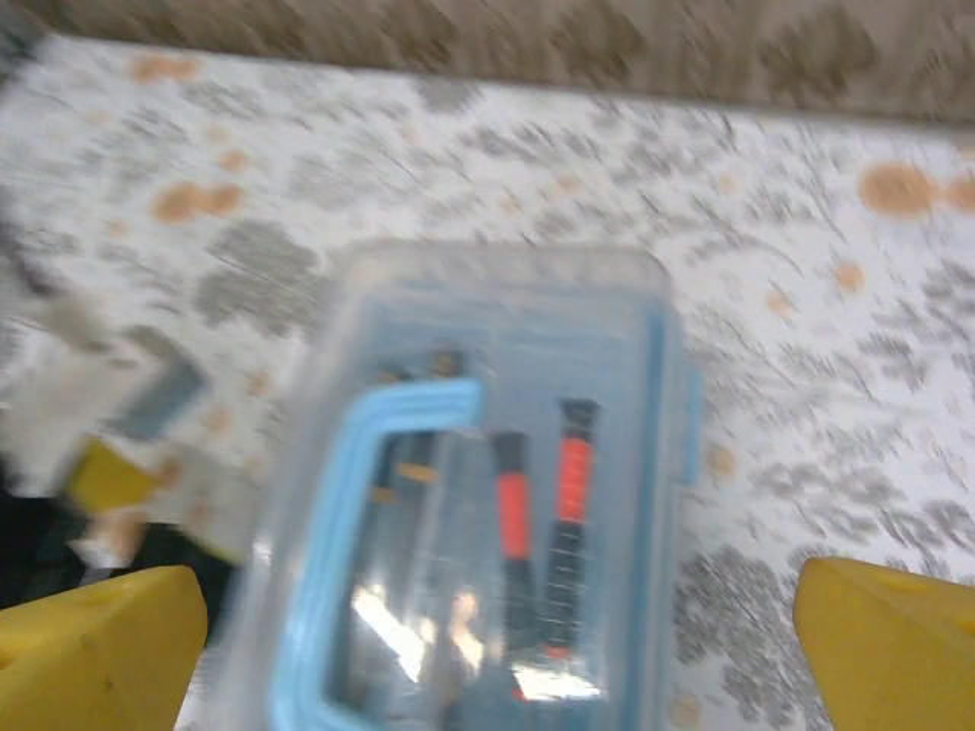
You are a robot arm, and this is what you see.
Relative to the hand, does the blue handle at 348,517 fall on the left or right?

Left.

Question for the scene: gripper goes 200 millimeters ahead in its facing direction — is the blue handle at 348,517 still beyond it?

No.

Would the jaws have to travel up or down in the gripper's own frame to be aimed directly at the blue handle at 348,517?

Down.

